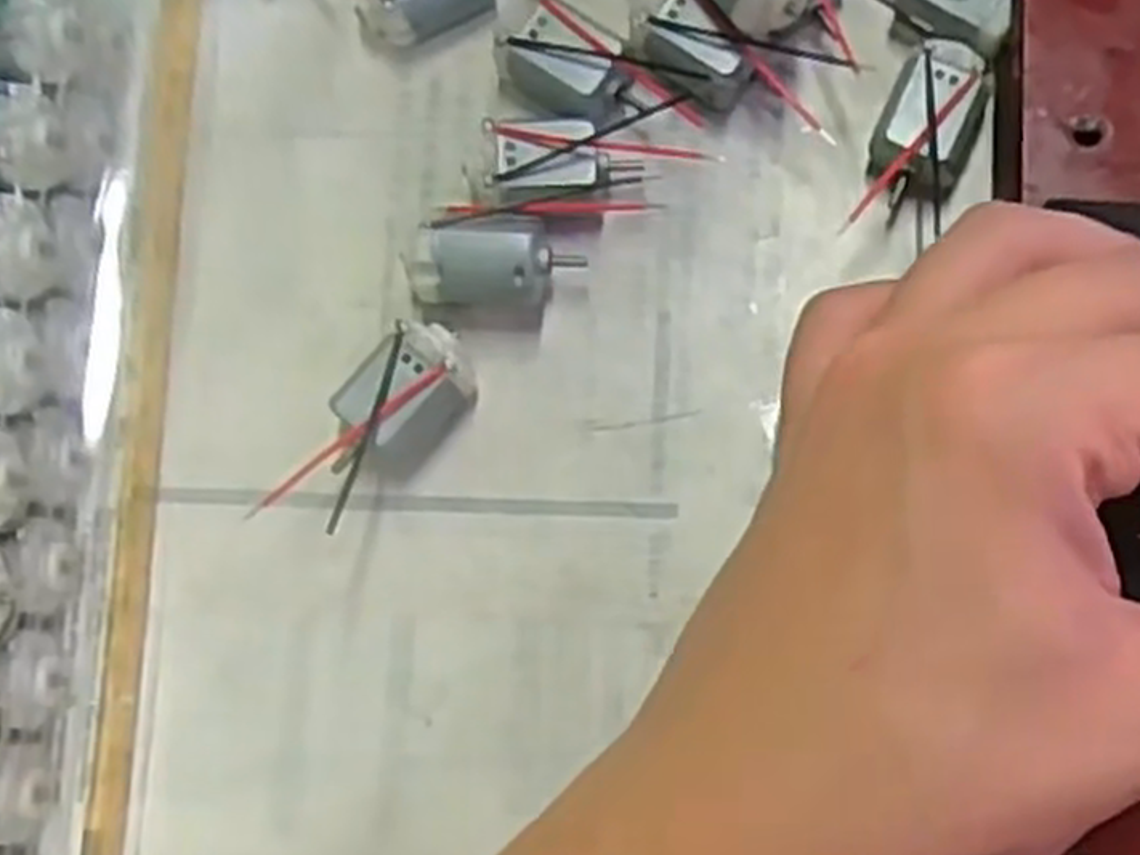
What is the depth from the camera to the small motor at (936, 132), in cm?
26.5
